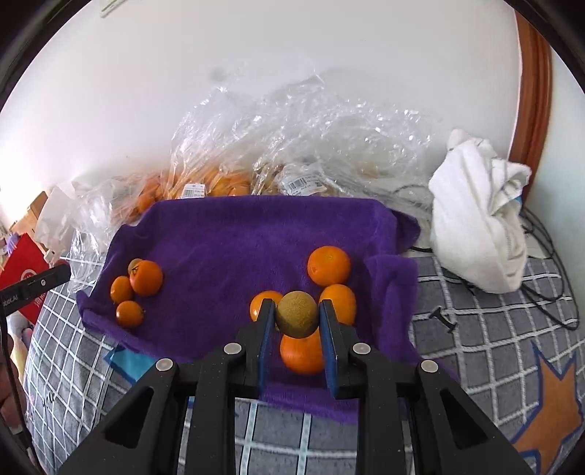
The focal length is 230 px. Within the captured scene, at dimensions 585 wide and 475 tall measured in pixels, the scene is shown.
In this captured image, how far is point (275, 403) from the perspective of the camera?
0.439 ft

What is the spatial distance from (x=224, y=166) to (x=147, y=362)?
0.971 feet

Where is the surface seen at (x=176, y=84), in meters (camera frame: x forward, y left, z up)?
(0.282, 0.218, 0.298)

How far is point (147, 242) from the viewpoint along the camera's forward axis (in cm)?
27.5

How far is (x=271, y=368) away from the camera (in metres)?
0.161

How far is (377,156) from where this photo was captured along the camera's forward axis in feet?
0.966

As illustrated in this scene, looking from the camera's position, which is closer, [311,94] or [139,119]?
[311,94]

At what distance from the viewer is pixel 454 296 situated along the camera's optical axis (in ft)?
0.595

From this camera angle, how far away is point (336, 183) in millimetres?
274

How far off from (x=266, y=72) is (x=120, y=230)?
0.322 meters

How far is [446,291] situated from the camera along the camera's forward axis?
18.2 centimetres

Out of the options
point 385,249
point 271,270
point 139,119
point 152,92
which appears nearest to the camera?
point 385,249

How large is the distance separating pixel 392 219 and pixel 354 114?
154 mm

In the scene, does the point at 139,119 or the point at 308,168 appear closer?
the point at 308,168

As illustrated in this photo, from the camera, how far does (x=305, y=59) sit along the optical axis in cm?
25.7

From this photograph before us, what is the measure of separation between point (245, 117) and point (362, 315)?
31.6cm

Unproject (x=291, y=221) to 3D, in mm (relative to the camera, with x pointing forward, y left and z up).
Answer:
(268, 7, 32)

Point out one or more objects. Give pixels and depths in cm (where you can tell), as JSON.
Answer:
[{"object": "purple towel", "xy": [238, 238], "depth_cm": 27.0}, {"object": "round brown-green fruit", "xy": [297, 313], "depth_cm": 10.8}, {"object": "crumpled white cloth", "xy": [479, 219], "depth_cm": 16.1}, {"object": "red box", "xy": [22, 263]}]
